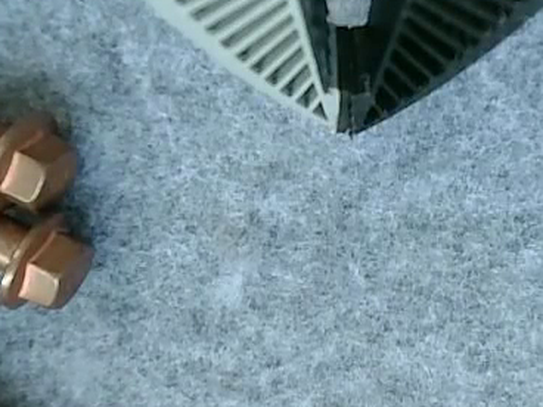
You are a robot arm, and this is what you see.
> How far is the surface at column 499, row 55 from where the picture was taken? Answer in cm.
Approximately 13.5 centimeters
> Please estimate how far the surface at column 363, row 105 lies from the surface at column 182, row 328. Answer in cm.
Approximately 5.9 centimeters
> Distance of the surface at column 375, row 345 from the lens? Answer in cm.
Approximately 13.9 centimeters
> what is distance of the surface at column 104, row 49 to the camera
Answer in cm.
Approximately 13.6 centimeters
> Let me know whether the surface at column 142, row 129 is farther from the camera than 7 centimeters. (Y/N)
Y
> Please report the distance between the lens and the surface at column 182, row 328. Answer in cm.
Approximately 13.9 centimeters
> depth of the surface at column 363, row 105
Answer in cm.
Approximately 12.0 centimeters
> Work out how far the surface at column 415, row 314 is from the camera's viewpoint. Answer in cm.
Approximately 13.8 centimeters
